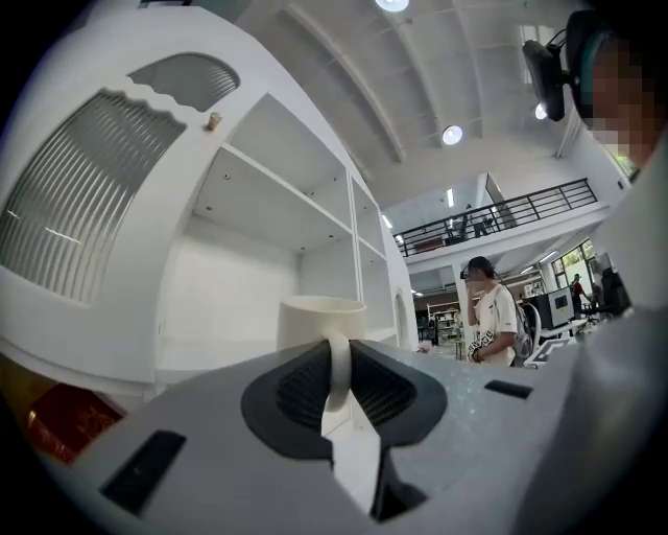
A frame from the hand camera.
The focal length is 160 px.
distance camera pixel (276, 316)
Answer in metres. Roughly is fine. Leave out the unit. 0.5
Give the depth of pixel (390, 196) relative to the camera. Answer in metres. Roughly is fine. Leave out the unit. 4.8
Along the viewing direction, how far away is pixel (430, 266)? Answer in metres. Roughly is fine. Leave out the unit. 3.7
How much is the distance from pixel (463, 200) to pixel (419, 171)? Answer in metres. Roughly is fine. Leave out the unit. 2.3
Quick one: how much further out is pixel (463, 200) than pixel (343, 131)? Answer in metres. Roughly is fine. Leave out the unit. 1.2
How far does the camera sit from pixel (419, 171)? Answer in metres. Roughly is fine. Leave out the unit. 4.2
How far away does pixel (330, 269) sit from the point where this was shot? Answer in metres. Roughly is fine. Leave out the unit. 0.5
